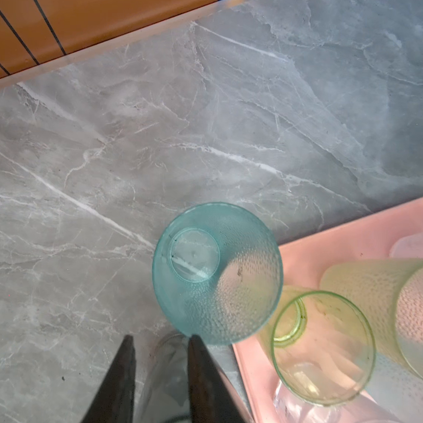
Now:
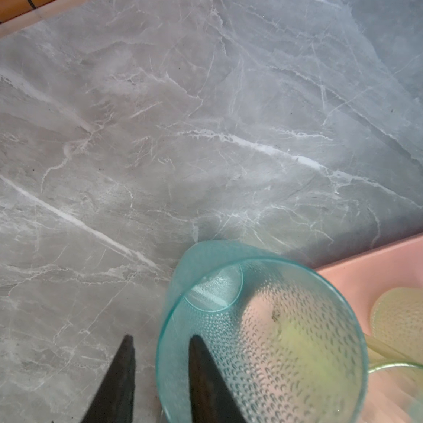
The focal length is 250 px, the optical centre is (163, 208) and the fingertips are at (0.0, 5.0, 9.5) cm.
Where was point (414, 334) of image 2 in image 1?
[349, 291]
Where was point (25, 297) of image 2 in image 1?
[46, 270]
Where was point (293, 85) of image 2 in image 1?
[255, 113]
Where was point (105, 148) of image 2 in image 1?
[115, 155]
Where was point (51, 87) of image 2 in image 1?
[76, 110]
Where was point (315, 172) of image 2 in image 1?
[273, 175]
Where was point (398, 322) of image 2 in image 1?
[339, 286]
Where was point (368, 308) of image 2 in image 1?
[318, 279]
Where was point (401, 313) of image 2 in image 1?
[342, 280]
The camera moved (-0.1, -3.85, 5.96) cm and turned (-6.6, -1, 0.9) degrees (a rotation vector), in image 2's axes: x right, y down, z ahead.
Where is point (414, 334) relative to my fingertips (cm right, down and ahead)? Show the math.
Match in image 1: (349, 291)
Lens distortion: small
Without the rotation = (349, 291) rotated by (6.6, 1, -0.9) degrees = (351, 258)
Parallax in y = 258 − 334 = -76 px
Pixels from centre = 258 − 208 = 50 px
Depth = (focal length × move down − pixels from centre × move ahead) / parallax = (250 × (-3.85) − 50 × 5.96) / (-76) = (-962.5 − 298) / (-76) = -1260.5 / (-76) = 16.6 cm
Right of the camera ≈ 16.7 cm
Down from the camera ≈ 7.9 cm
Offset = (right, down, depth) − fingertips = (16.7, 7.9, 16.6) − (0.0, 5.0, 9.5) = (16.7, 2.9, 7.1) cm
Between the fingers? no
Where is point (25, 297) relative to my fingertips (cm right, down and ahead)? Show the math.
Match in image 1: (46, 270)
Lens distortion: small
Without the rotation = (46, 270) rotated by (6.6, 1, -0.9) degrees = (54, 242)
Parallax in y = 242 − 297 = -55 px
Pixels from centre = 242 − 208 = 34 px
Depth = (focal length × move down − pixels from centre × move ahead) / parallax = (250 × (-3.85) − 34 × 5.96) / (-55) = (-962.5 − 202.64) / (-55) = -1165.14 / (-55) = 21.2 cm
Right of the camera ≈ -11.7 cm
Down from the camera ≈ 7.1 cm
Offset = (right, down, depth) − fingertips = (-11.7, 7.1, 21.2) − (0.0, 5.0, 9.5) = (-11.7, 2.1, 11.7) cm
Between the fingers? no
